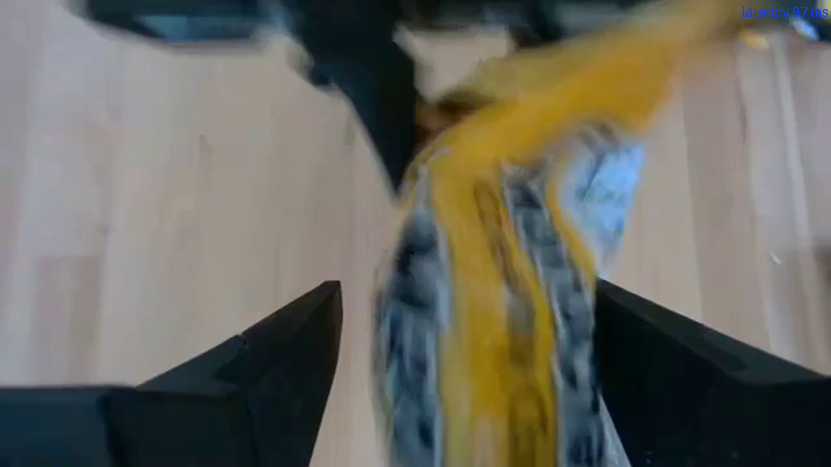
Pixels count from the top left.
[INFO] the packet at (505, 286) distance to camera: 82 millimeters
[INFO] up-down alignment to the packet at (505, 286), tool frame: Up by 18 millimeters
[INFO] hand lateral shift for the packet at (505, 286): Right by 7 millimeters
